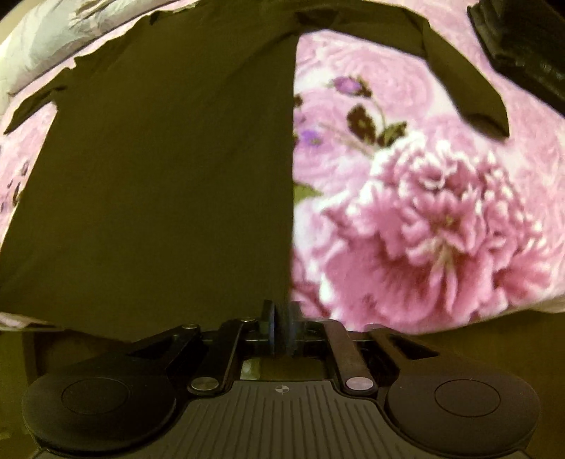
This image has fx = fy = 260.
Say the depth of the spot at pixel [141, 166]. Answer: Approx. 21.8 centimeters
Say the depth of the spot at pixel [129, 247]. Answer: Approx. 19.8 centimeters
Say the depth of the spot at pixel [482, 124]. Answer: Approx. 22.8 centimeters
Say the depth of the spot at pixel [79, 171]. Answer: Approx. 22.8 centimeters
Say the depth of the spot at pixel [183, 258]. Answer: Approx. 19.2 centimeters
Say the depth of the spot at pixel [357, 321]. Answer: Approx. 20.2 centimeters
